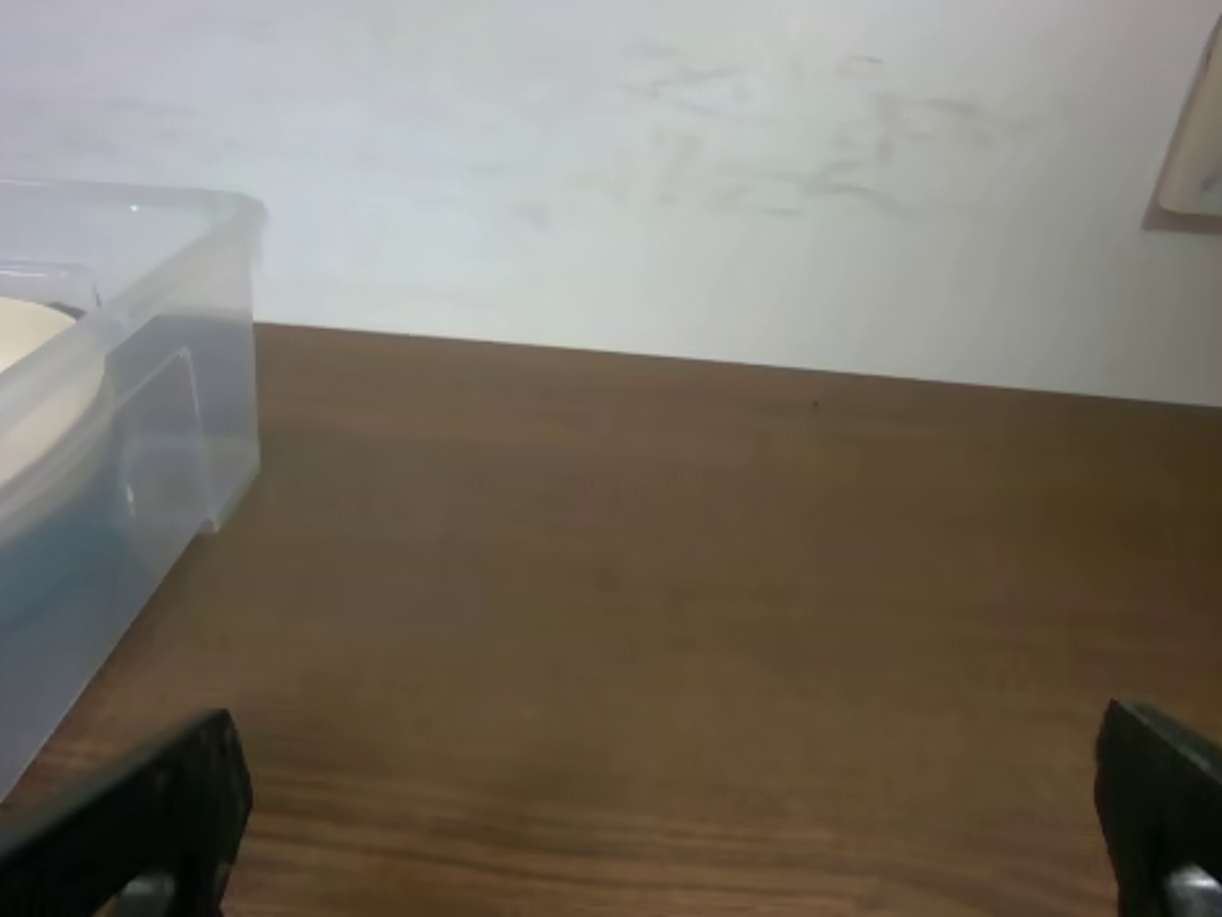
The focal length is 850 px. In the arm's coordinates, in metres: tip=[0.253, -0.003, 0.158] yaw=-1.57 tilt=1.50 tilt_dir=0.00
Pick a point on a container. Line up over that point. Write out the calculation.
Container: at (14, 524)
Spot straight below the gripper: below the picture
Error right in the picture ≈ -0.189 m
Error up in the picture ≈ 0.144 m
Picture right, in the arm's axes = (cos(yaw), sin(yaw)) = (cos(-1.57), sin(-1.57)) = (0.001, -1.000)
Picture up, in the arm's axes = (-sin(yaw), cos(yaw)) = (1.000, 0.001)
Move = error right × picture right + error up × picture up = -0.189 × (0.001, -1.000) + 0.144 × (1.000, 0.001) = (0.144, 0.189) m
New position = tip + move = (0.253, -0.003) + (0.144, 0.189) = (0.397, 0.186) m
Distance to move = √(0.144² + 0.189²) = 0.238 m
Lined up already (within 0.02 m)? 0.238 ≥ 0.02, so no
